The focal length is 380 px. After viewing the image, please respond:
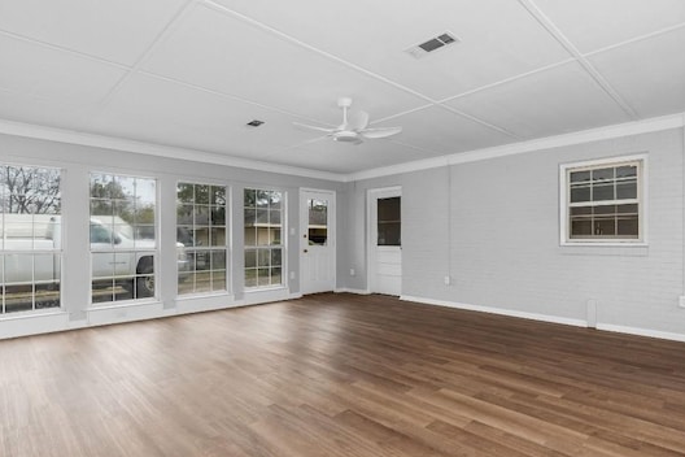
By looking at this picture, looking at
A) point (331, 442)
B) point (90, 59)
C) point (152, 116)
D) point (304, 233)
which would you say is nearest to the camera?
point (331, 442)

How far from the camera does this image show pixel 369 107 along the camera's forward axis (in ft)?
13.8

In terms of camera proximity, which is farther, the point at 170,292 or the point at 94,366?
the point at 170,292

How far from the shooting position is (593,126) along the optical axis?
514 cm

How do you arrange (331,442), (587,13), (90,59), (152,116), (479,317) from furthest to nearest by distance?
(479,317)
(152,116)
(90,59)
(587,13)
(331,442)

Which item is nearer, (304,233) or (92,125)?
(92,125)

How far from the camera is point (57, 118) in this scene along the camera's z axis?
4.54 m

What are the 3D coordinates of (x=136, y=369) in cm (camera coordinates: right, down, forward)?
(-194, 133, 345)

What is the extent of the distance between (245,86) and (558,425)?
12.1 ft

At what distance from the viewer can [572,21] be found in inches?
106

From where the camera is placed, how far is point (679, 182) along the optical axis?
4.68 meters

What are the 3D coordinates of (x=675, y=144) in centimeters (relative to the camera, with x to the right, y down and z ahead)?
(396, -98, 472)

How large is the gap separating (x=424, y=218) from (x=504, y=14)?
472cm

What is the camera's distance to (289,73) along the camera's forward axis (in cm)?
337

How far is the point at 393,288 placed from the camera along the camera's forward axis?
792 cm

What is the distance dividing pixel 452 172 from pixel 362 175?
7.11 ft

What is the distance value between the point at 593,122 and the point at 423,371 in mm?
3885

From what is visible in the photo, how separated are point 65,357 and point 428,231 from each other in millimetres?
5678

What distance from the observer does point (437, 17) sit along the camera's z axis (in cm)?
260

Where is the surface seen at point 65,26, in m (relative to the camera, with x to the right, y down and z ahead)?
(-1.90, -1.38, 2.61)

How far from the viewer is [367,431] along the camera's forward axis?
7.68 ft

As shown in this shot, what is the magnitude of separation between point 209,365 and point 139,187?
3519 millimetres

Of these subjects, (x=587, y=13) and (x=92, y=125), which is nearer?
(x=587, y=13)
